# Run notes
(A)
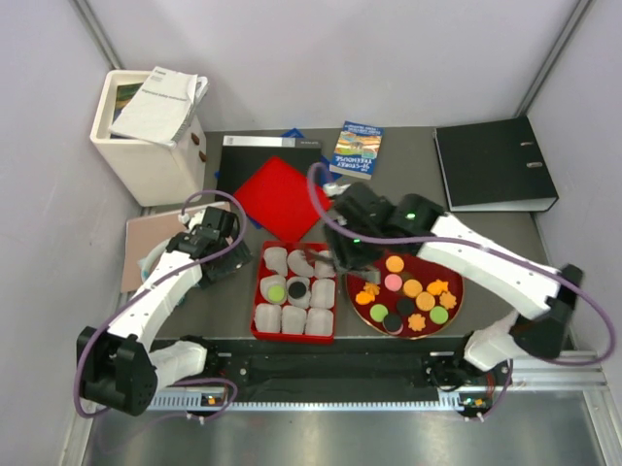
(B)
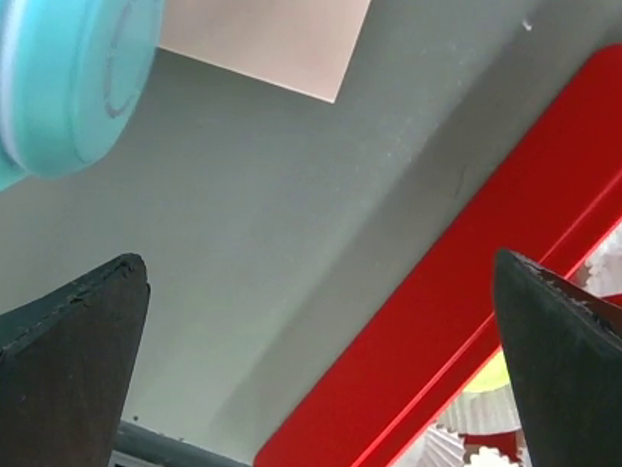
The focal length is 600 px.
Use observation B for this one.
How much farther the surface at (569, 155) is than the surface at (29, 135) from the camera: 3 inches.
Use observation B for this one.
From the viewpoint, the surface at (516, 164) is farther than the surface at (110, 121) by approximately 3 inches.
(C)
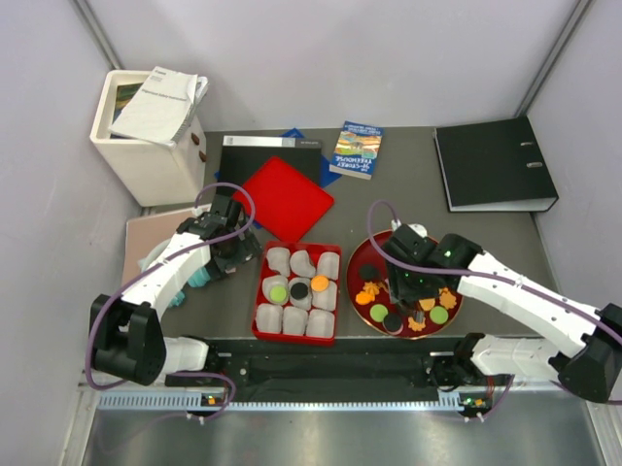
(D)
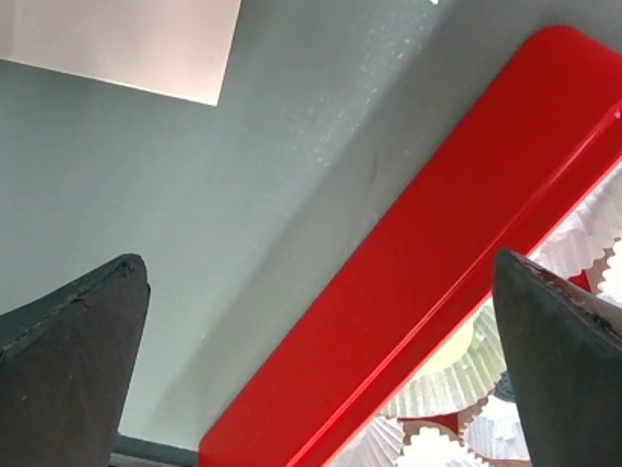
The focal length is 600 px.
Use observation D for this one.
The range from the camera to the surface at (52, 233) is 8 inches.
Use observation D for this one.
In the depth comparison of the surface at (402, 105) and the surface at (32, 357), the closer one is the surface at (32, 357).
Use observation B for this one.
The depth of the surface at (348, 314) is 10 inches.
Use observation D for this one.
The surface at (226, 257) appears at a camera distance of 9 inches.
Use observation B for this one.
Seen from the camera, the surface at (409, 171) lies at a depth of 9 inches.
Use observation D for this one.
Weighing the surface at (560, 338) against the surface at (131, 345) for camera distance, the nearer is the surface at (560, 338).
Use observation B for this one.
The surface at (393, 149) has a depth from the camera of 9 inches.
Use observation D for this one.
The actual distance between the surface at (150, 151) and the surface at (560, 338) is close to 6 inches.
